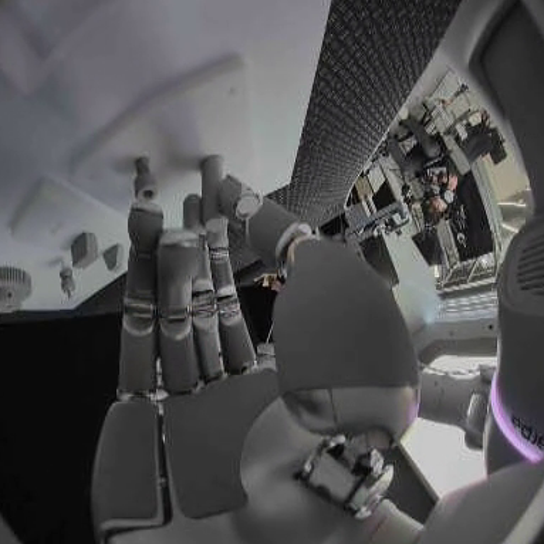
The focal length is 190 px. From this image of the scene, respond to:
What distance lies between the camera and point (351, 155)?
247mm

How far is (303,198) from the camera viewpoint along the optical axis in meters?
0.319

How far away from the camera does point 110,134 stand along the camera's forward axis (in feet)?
0.217

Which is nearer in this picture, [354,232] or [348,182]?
[348,182]

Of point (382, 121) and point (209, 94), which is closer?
point (209, 94)

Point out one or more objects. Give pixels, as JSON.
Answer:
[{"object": "gear", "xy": [3, 290]}]

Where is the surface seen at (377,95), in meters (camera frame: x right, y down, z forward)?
(0.108, -0.139, 0.143)

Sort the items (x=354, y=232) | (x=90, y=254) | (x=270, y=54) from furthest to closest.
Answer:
(x=354, y=232)
(x=90, y=254)
(x=270, y=54)

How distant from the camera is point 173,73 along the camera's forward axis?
0.201 ft

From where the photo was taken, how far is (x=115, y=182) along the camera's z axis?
93 mm

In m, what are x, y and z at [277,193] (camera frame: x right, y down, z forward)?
(0.009, -0.087, 0.258)

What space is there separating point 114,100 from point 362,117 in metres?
0.221

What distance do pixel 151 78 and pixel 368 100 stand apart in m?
0.188

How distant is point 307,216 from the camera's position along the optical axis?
1.415ft

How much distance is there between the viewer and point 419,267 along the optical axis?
2.405 meters

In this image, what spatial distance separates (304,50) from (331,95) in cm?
6.0

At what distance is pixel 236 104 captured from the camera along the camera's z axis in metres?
0.097

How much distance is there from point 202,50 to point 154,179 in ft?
0.202
